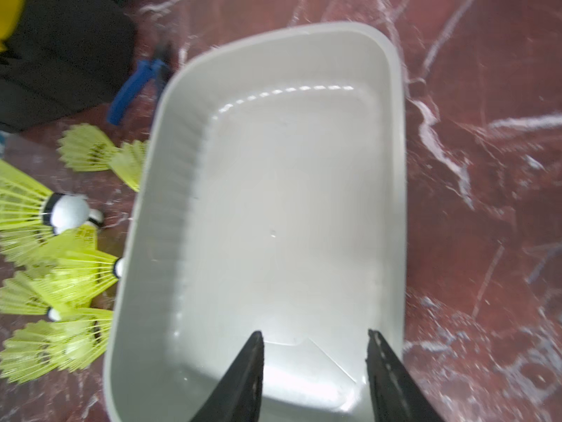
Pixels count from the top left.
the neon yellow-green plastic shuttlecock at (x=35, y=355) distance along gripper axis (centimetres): 11.3
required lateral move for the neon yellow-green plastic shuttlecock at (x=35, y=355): left
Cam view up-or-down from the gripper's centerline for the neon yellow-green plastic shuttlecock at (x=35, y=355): down
